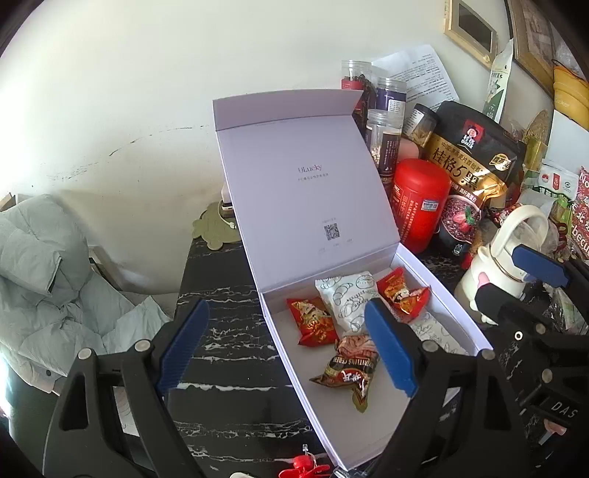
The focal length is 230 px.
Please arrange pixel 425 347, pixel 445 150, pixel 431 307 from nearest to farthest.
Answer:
pixel 425 347 → pixel 431 307 → pixel 445 150

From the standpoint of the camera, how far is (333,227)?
0.293m

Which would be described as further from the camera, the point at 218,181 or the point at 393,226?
the point at 218,181

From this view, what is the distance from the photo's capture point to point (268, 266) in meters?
0.267

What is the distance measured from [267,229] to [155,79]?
0.394 m

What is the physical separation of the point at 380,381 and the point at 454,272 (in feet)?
0.834

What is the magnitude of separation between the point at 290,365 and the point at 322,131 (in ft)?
1.032

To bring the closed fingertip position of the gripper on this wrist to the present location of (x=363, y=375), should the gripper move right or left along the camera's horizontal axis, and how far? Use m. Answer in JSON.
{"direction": "right", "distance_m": 0.077}

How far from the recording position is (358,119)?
1.189 feet

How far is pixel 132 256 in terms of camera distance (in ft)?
1.977

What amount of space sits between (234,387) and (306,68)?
53.2 cm

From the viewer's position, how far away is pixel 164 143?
1.356ft

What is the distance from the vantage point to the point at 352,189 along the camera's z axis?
0.308m

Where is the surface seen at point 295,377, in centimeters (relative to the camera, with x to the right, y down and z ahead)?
(0.7, 13.4, 18.4)

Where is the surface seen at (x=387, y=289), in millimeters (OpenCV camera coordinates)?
(142, 76, 291)

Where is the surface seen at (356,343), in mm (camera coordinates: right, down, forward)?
(76, 119, 221)

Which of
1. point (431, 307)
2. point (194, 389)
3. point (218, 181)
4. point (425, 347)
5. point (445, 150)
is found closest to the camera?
point (425, 347)

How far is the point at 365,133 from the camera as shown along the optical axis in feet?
1.127

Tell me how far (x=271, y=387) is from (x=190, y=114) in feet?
1.608

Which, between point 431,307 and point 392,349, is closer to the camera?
point 392,349

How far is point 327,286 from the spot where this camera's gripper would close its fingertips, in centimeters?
16.2

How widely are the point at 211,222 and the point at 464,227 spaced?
0.500 metres

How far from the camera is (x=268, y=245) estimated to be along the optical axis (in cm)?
27.1

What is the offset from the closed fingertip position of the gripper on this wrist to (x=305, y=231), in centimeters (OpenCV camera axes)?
(2.3, -4.0, 15.3)

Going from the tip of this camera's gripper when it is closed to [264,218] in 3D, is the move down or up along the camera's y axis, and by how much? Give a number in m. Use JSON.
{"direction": "up", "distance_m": 0.056}

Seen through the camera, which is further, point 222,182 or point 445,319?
point 222,182

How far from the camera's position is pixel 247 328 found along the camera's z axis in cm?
28.5
